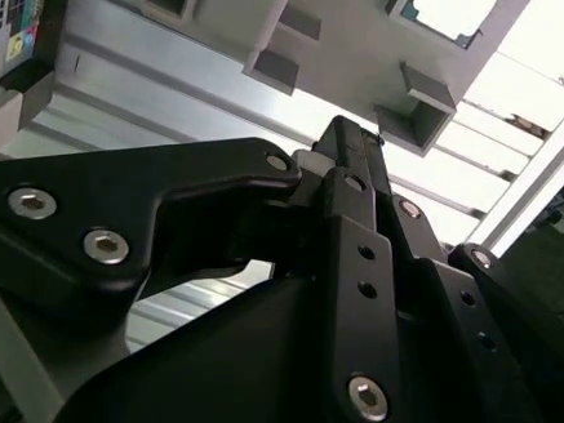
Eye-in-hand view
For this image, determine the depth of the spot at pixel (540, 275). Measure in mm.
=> ~1486 millimetres.
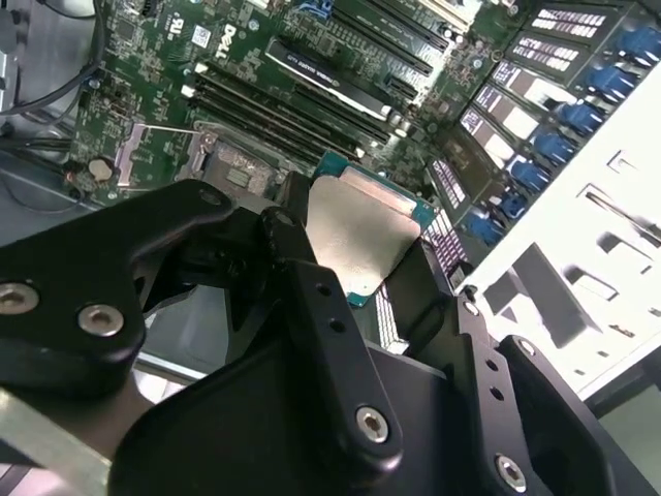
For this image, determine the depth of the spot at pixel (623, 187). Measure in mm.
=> ~388 millimetres.
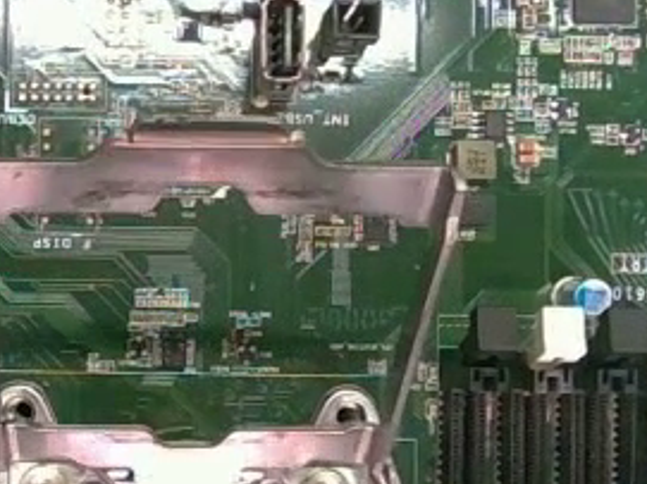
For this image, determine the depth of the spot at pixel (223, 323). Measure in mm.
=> ~162 millimetres.
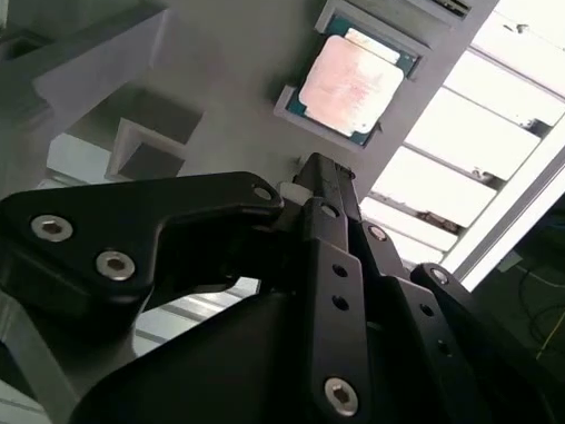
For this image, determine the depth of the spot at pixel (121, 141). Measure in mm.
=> ~217 millimetres.
